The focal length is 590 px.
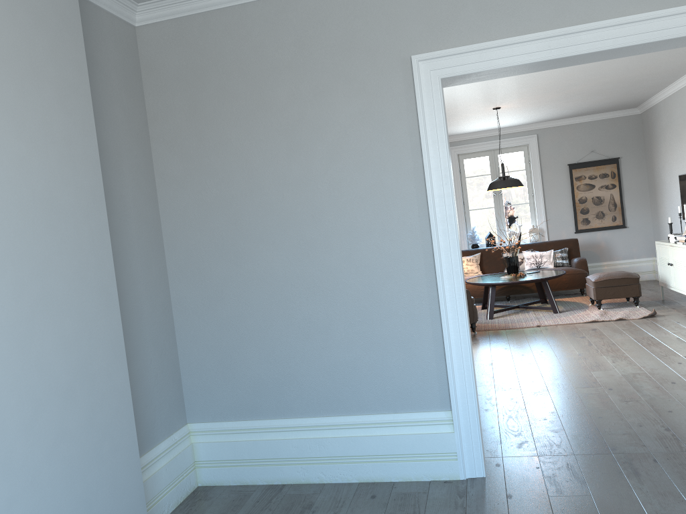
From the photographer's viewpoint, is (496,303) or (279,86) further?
(496,303)

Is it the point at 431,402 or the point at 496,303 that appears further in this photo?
the point at 496,303

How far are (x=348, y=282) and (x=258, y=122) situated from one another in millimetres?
1004

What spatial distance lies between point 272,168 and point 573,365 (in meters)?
3.24

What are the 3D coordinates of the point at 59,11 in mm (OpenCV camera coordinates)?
(-1101, -942, 2310)

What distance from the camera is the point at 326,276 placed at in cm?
322

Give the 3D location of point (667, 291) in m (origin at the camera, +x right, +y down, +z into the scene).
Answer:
(4.48, 0.53, 8.21)

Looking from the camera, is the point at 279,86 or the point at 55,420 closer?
the point at 55,420

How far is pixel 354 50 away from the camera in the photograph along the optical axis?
10.2 feet

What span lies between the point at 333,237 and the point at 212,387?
3.70ft

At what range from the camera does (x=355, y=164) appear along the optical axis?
3150 mm

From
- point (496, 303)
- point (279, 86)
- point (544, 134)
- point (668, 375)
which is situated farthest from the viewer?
point (544, 134)

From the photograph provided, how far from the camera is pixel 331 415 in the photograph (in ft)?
10.7

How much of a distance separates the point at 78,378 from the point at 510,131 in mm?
8872

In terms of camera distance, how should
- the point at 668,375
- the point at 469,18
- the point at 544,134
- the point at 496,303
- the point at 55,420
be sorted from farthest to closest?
the point at 544,134 > the point at 496,303 > the point at 668,375 > the point at 469,18 > the point at 55,420

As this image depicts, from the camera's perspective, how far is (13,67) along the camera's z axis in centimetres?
203

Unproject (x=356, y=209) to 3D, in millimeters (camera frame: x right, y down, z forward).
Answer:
(73, -234, 3162)

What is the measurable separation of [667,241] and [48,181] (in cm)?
733

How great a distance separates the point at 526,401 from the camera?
4.21m

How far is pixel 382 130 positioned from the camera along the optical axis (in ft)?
10.2

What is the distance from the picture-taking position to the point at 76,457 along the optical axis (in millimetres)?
2126

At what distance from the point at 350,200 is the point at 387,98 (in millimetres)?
566

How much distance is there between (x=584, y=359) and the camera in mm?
5159
